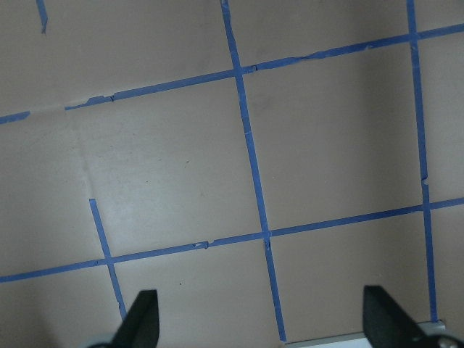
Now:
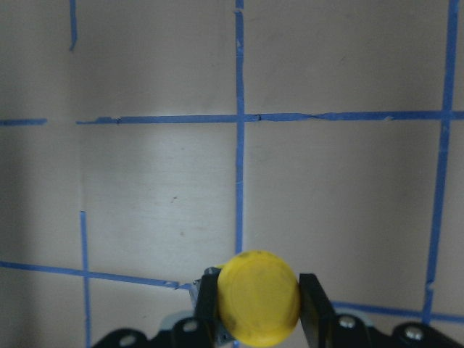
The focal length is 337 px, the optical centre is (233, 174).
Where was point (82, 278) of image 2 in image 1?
[106, 266]
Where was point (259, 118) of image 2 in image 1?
[256, 68]
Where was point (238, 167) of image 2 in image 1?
[243, 118]
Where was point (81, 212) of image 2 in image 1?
[91, 200]
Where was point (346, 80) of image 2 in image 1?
[327, 19]
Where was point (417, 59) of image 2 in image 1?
out of view
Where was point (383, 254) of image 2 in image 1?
[383, 166]
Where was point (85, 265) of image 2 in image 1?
[107, 252]
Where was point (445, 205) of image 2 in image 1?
[424, 113]
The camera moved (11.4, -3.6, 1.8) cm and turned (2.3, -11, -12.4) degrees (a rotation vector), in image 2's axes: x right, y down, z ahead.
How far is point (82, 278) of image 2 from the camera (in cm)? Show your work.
Match in image 1: (106, 266)
Lens distortion: small
Corrected for the turn = (106, 266) rotated by (-2.3, 11, 12.4) degrees = (157, 254)
Parallax in x = 157 − 82 = 75 px
Pixels from centre = 157 − 233 = -76 px
Depth = (focal length × move right − pixels from centre × move ahead) ÷ parallax = (337 × 11.4 − (-76) × 1.8) ÷ 75 = (3841.8 − (-136.8)) ÷ 75 = 3978.6 ÷ 75 = 53.0 cm
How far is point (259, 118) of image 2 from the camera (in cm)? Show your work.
Match in image 1: (256, 68)
Lens distortion: small
Corrected for the turn = (256, 68) rotated by (-2.3, 11, 12.4) degrees = (343, 94)
Parallax in x = 343 − 259 = 84 px
Pixels from centre = 343 − 233 = 110 px
Depth = (focal length × move right − pixels from centre × move ahead) ÷ parallax = (337 × 11.4 − 110 × 1.8) ÷ 84 = (3841.8 − 198) ÷ 84 = 3643.8 ÷ 84 = 43.4 cm
